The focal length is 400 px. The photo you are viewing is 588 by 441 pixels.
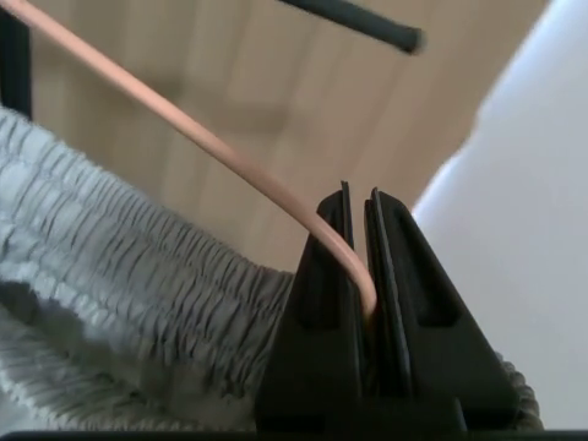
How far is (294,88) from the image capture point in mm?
628

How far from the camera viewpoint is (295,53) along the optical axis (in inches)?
22.69

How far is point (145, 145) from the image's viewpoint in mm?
593

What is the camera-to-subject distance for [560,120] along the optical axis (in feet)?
2.183

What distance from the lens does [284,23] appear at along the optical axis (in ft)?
1.751

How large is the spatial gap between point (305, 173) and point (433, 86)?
28.8cm

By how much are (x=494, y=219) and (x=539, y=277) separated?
14.2 centimetres

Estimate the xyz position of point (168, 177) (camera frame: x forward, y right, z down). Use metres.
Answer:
(0.661, -0.200, -0.070)

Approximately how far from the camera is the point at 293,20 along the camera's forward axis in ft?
1.763

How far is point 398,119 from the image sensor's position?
0.734m

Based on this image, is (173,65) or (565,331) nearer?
(173,65)

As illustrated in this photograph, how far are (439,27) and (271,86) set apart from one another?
287mm

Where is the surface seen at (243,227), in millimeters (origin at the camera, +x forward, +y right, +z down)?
(862, -106, 15)

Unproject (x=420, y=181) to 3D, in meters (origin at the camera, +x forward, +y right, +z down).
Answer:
(0.887, 0.292, -0.088)

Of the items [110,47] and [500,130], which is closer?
[110,47]

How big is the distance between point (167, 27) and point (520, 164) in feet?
2.135

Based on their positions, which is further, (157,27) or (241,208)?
(241,208)

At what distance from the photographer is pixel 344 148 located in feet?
2.495

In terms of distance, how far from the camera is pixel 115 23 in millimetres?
455

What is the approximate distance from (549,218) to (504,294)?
187 millimetres

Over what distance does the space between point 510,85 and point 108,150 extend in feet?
2.290
